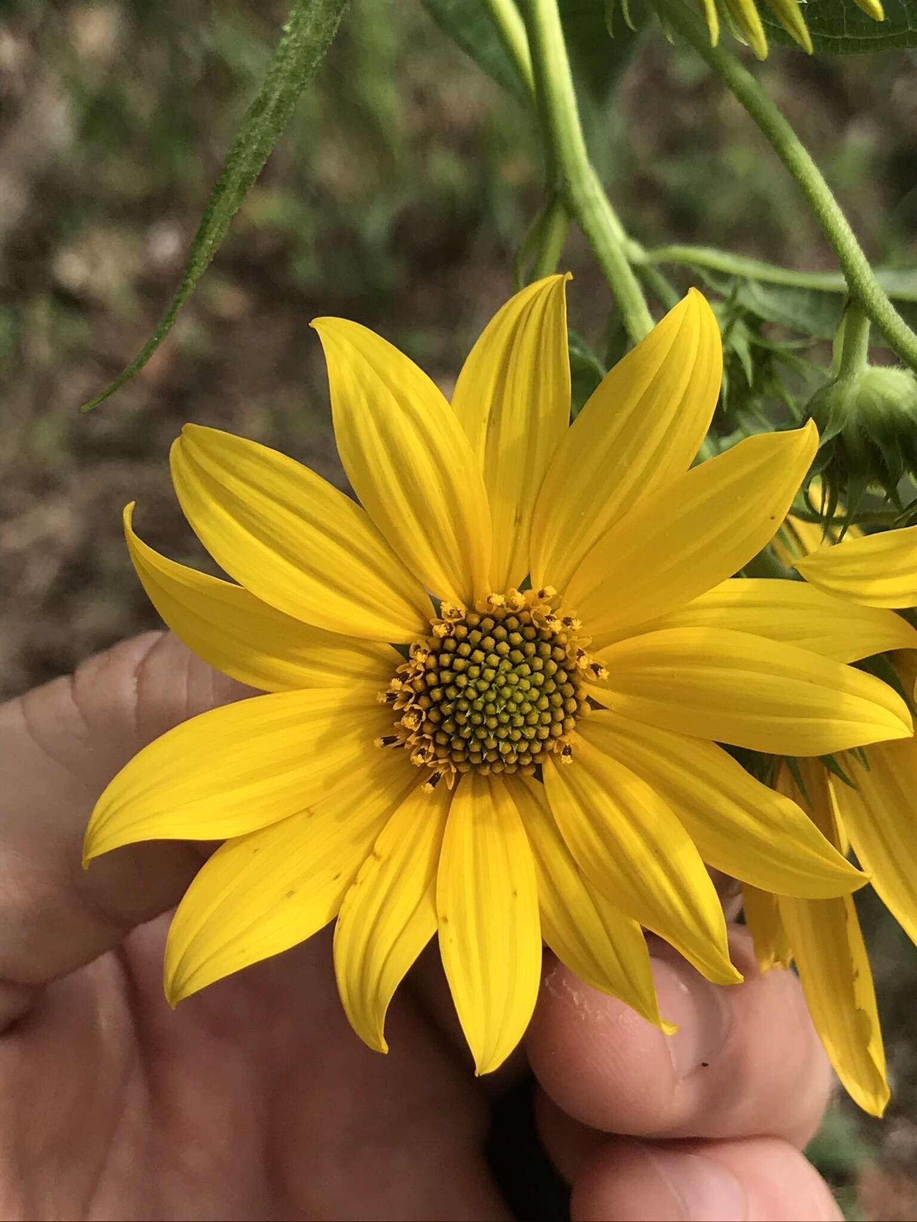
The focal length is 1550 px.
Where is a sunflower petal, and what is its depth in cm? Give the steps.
Location: (516, 413)
Opposite edges: (499, 589), (528, 286)
Apparent size = sqrt((528 - 499)**2 + (589 - 286)**2) = 304 px
True size ~ 2.2 cm
Depth = focal length * true size / apparent size = 1550 * 2.2 / 304 = 11.2 cm
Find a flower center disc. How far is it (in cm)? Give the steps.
Location: (491, 688)
Opposite edges: (380, 744), (578, 627)
Apparent size = sqrt((578 - 380)**2 + (744 - 627)**2) = 230 px
True size ~ 1.8 cm
Depth = focal length * true size / apparent size = 1550 * 1.8 / 230 = 12.1 cm
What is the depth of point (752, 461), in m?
0.11
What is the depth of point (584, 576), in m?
0.12
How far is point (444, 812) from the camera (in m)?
0.12
